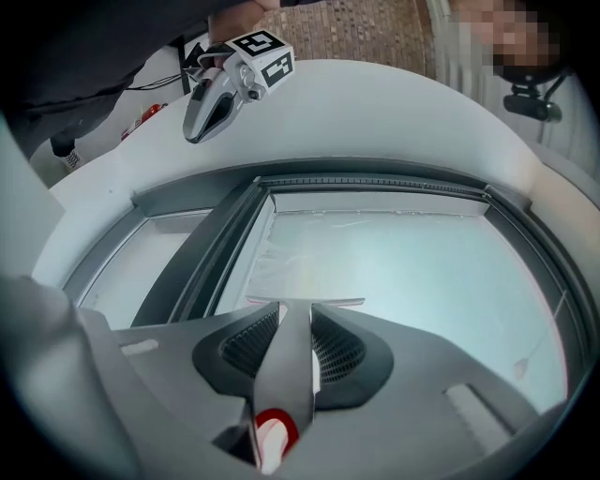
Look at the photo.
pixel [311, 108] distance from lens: 27.5 cm
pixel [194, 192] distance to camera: 39.4 cm
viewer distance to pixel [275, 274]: 21.9 cm
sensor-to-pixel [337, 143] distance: 33.2 cm
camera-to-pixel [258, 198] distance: 29.6 cm
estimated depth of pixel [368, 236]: 27.6 cm
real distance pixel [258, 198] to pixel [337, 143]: 25.3 cm
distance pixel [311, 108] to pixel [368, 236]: 33.4 cm
